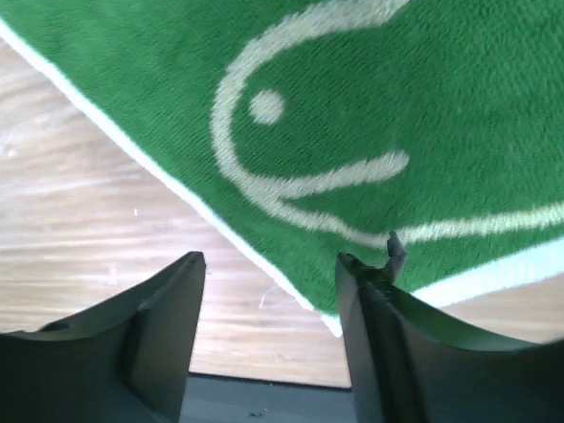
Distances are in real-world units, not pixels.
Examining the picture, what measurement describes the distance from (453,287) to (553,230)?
1.71 inches

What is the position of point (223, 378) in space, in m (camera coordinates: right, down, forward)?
(-0.042, 0.120, 0.265)

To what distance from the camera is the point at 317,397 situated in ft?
0.80

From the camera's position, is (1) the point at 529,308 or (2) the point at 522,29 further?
(1) the point at 529,308

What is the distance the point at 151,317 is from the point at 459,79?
104mm

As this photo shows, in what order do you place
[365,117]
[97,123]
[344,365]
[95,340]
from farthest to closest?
[344,365] → [97,123] → [365,117] → [95,340]

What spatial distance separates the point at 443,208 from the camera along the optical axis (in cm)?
13.4

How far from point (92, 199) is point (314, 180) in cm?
11.0

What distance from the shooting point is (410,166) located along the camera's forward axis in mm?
127

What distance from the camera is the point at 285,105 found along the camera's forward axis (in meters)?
0.12

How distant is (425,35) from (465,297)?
0.355 feet

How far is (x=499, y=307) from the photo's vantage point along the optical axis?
15.8 centimetres

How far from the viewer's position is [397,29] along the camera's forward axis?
0.10 metres

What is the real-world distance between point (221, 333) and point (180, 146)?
128mm

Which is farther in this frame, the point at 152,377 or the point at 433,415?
the point at 152,377

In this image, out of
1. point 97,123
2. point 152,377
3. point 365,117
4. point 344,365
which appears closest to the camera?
point 152,377

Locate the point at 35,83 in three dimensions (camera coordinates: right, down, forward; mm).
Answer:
(-95, -49, 142)

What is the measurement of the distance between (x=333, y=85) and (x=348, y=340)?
0.09 metres

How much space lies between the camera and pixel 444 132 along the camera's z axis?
4.60 inches

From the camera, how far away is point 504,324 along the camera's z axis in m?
0.16

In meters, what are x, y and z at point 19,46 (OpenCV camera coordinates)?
(-0.095, -0.060, 0.133)

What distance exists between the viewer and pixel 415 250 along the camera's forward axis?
0.490 ft
